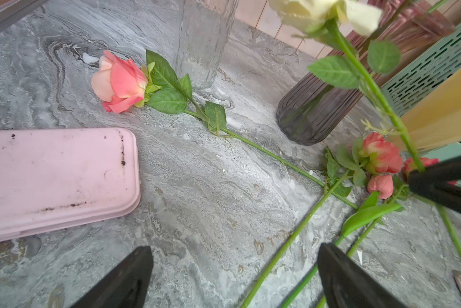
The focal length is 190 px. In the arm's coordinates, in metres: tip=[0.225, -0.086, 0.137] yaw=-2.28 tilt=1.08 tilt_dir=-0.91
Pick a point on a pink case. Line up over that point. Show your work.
Pink case: at (53, 179)
Where the gripper would land: (192, 262)
Error right in the picture ≈ -0.136 m
Error up in the picture ≈ 0.057 m
Picture right, in the arm's axes = (cos(yaw), sin(yaw)) = (cos(-2.28), sin(-2.28)) = (-0.651, -0.759)
Picture up, in the arm's axes = (-sin(yaw), cos(yaw)) = (0.759, -0.651)
Move = error right · picture right + error up · picture up = -0.136 · (-0.651, -0.759) + 0.057 · (0.759, -0.651) = (0.132, 0.066) m
Target = tip + move = (0.225, -0.086) + (0.132, 0.066) = (0.357, -0.020) m
Distance to move = √(0.132² + 0.066²) = 0.148 m
Lined up before the move (within 0.02 m)? 0.148 ≥ 0.02, so no
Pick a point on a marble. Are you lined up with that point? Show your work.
Marble: at (223, 204)
Where the gripper would land: (192, 262)
Error right in the picture ≈ 0.033 m
Error up in the picture ≈ 0.061 m
Picture right, in the arm's axes = (cos(yaw), sin(yaw)) = (cos(-2.28), sin(-2.28)) = (-0.651, -0.759)
Picture up, in the arm's axes = (-sin(yaw), cos(yaw)) = (0.759, -0.651)
Move = error right · picture right + error up · picture up = 0.033 · (-0.651, -0.759) + 0.061 · (0.759, -0.651) = (0.025, -0.065) m
Target = tip + move = (0.225, -0.086) + (0.025, -0.065) = (0.250, -0.151) m
Distance to move = √(0.025² + (-0.065)²) = 0.070 m
Lined up (within 0.02 m)? 0.070 ≥ 0.02, so no
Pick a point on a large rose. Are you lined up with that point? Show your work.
Large rose: at (120, 81)
Where the gripper would land: (192, 262)
Error right in the picture ≈ -0.113 m
Error up in the picture ≈ 0.169 m
Picture right, in the arm's axes = (cos(yaw), sin(yaw)) = (cos(-2.28), sin(-2.28)) = (-0.651, -0.759)
Picture up, in the arm's axes = (-sin(yaw), cos(yaw)) = (0.759, -0.651)
Move = error right · picture right + error up · picture up = -0.113 · (-0.651, -0.759) + 0.169 · (0.759, -0.651) = (0.202, -0.024) m
Target = tip + move = (0.225, -0.086) + (0.202, -0.024) = (0.427, -0.110) m
Distance to move = √(0.202² + (-0.024)²) = 0.203 m
Lined up (within 0.02 m)? 0.203 ≥ 0.02, so no
